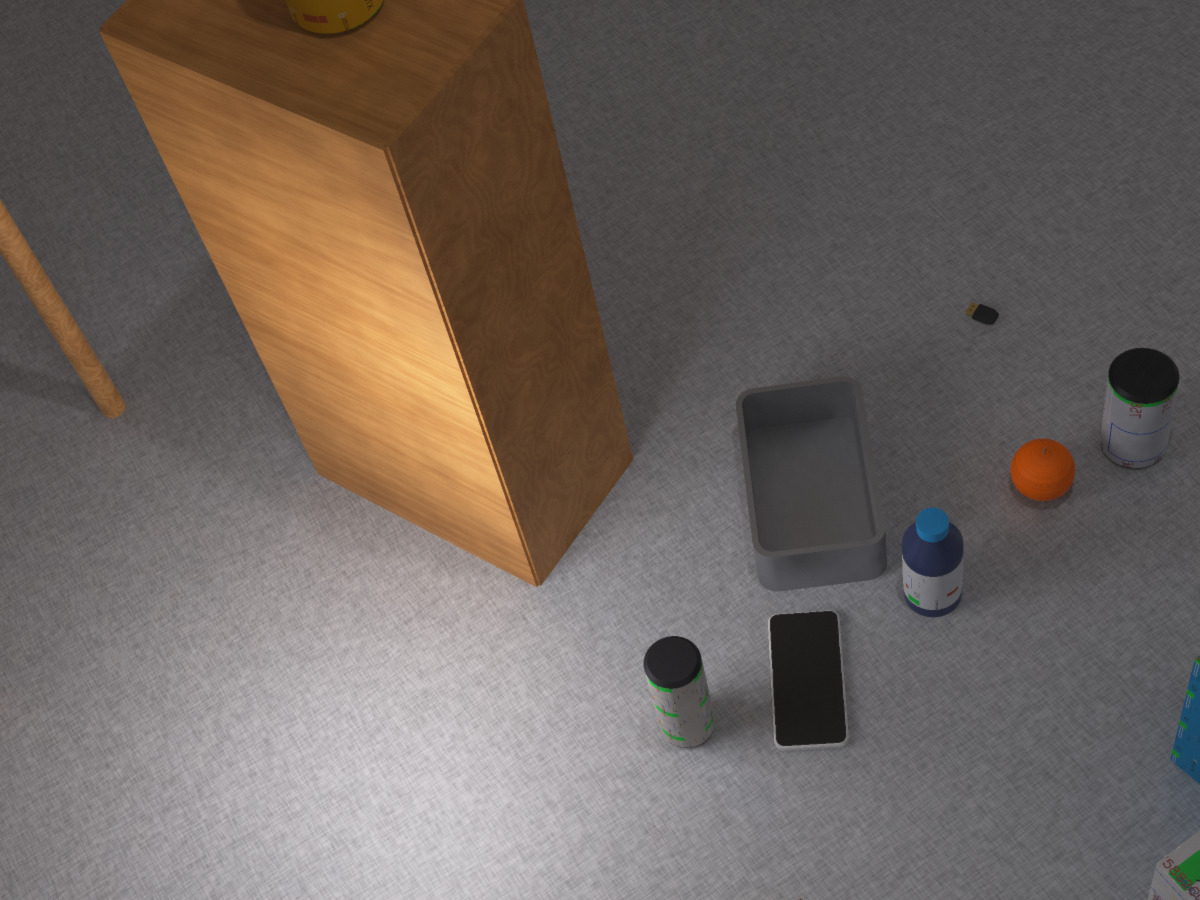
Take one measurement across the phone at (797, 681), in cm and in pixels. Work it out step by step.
Real size ≈ 6.9 cm
Edges: (771, 683), (843, 678)
Apparent size = √((843 - 771)² + (683 - 678)²) = 72 px
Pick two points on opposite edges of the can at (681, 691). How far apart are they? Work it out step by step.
Real size ≈ 5.2 cm
Edges: (652, 698), (707, 685)
Apparent size = √((707 - 652)² + (698 - 685)²) = 57 px
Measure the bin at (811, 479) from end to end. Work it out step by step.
Real size ≈ 21.6 cm
Edges: (799, 382), (825, 585)
Apparent size = √((825 - 799)² + (585 - 382)²) = 205 px
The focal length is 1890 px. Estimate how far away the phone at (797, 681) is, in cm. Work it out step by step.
Depth = focal length × real size / apparent size = 1890 × 6.9 / 72 = 181.1 cm
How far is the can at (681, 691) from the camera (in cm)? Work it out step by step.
Depth = focal length × real size / apparent size = 1890 × 5.2 / 57 = 172.4 cm
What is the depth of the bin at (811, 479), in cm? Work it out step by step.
Depth = focal length × real size / apparent size = 1890 × 21.6 / 205 = 199.1 cm
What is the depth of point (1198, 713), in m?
1.62
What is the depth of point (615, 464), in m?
1.96
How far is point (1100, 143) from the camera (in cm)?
214.3
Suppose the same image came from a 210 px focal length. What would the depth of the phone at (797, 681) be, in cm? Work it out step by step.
Depth = focal length × real size / apparent size = 210 × 6.9 / 72 = 20.1 cm
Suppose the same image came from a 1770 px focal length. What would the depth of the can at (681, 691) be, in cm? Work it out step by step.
Depth = focal length × real size / apparent size = 1770 × 5.2 / 57 = 161.5 cm
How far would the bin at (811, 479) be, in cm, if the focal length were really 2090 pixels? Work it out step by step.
Depth = focal length × real size / apparent size = 2090 × 21.6 / 205 = 220.2 cm
